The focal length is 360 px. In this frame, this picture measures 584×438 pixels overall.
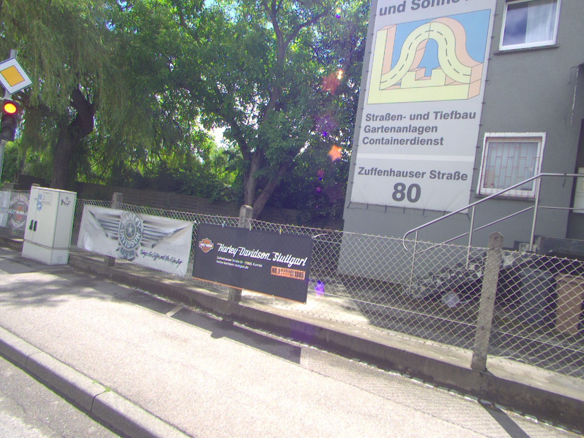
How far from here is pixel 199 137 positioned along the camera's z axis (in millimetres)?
22632

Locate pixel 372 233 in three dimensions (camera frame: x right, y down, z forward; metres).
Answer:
(2.12, 0.37, 9.39)

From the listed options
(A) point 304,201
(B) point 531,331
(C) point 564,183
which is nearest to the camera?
(B) point 531,331

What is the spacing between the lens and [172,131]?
21.2 metres

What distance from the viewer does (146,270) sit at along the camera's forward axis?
23.9 feet

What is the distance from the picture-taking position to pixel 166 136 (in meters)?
21.5

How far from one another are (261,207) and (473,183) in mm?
10020

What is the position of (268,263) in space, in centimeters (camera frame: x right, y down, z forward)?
(-30, 56, 466)

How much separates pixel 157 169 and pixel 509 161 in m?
19.0

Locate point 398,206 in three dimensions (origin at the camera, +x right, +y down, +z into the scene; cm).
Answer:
(272, -32, 903)

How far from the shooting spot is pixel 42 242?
7092 mm

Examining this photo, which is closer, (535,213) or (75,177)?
(535,213)

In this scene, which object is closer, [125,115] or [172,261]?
[172,261]

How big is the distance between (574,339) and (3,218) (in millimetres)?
11857

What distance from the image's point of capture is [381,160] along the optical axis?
943 centimetres

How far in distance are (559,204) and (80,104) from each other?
65.1ft

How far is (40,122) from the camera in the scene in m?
17.2

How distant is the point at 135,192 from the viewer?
2001cm

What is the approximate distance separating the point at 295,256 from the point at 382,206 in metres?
5.44

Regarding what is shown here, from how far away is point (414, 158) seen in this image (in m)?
8.94

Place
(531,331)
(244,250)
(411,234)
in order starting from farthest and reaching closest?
(411,234) → (531,331) → (244,250)

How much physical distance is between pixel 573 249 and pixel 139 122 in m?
16.6
